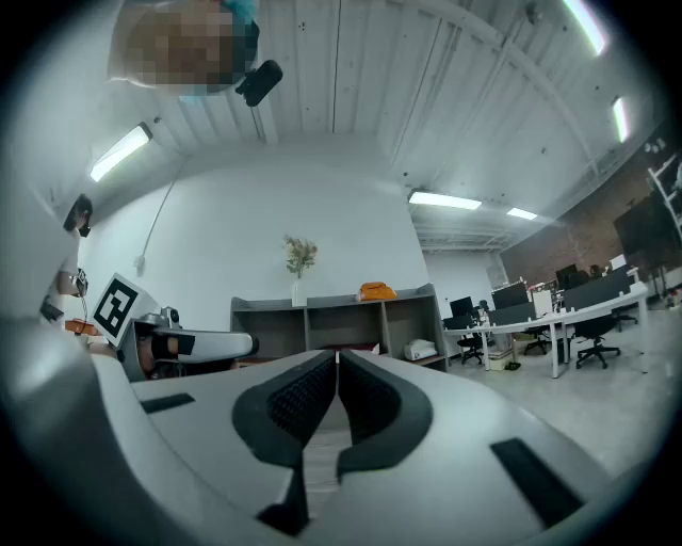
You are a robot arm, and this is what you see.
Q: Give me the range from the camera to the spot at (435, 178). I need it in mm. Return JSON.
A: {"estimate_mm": 1972}
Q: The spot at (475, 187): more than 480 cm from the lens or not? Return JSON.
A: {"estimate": false}
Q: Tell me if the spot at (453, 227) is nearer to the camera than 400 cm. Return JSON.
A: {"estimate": true}
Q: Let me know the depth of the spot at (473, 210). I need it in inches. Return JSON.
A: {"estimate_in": 100.9}
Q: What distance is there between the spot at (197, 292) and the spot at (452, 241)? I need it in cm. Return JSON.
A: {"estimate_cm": 469.4}
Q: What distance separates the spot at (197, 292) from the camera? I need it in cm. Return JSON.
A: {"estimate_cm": 71.4}
